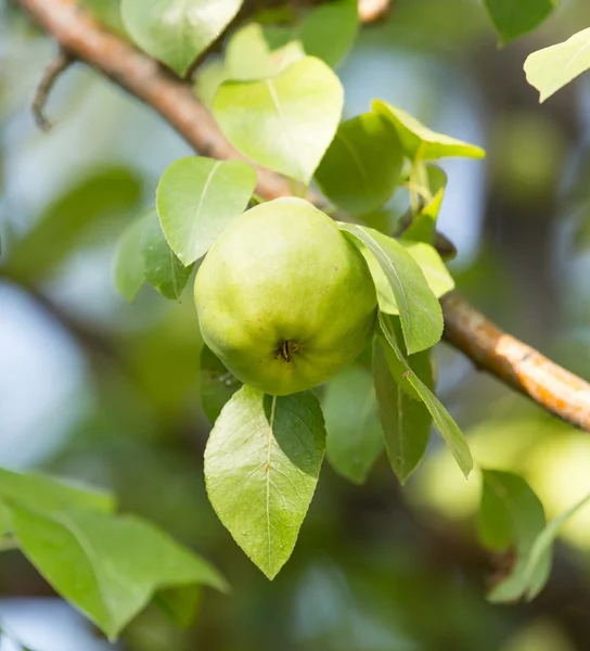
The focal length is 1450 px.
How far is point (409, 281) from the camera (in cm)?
49.0
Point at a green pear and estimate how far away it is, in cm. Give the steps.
Pixel: (285, 297)
Endpoints: (272, 202), (296, 391)
Size in pixels = √((296 - 272)² + (391 - 202)²) = 191 px
Actual size ≈ 6.4 cm
Depth = focal length · actual size / size in pixels = 1450 · 6.4 / 191 = 48.6 cm
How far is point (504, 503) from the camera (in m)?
0.618
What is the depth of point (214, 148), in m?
0.688
